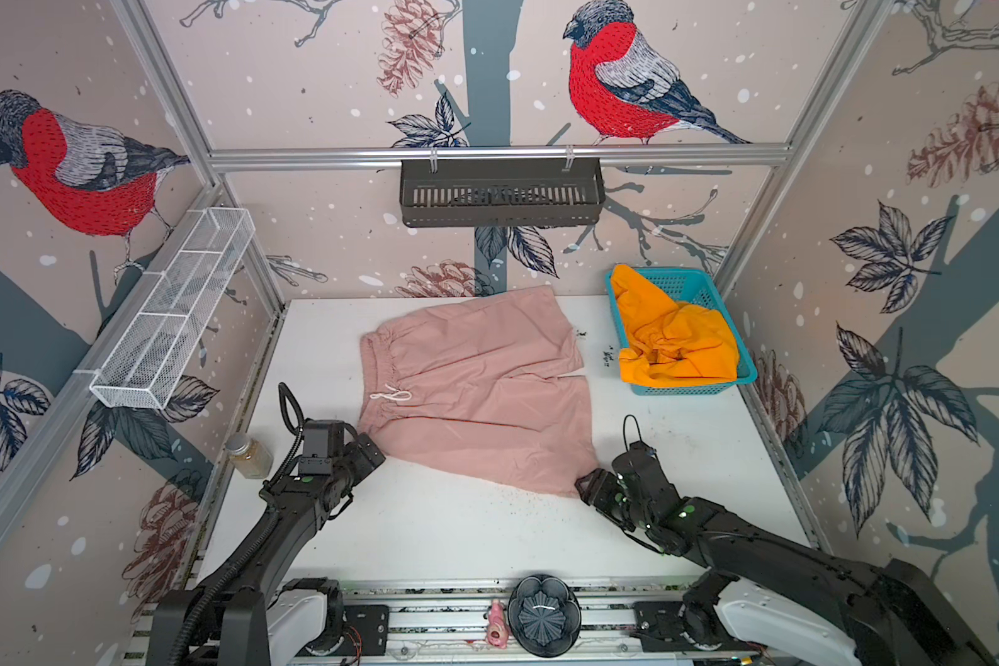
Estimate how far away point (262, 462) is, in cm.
87.5
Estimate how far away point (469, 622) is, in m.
0.76
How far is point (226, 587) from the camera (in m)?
0.44
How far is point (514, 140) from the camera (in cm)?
96.1
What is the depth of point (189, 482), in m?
0.91
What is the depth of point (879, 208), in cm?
73.5
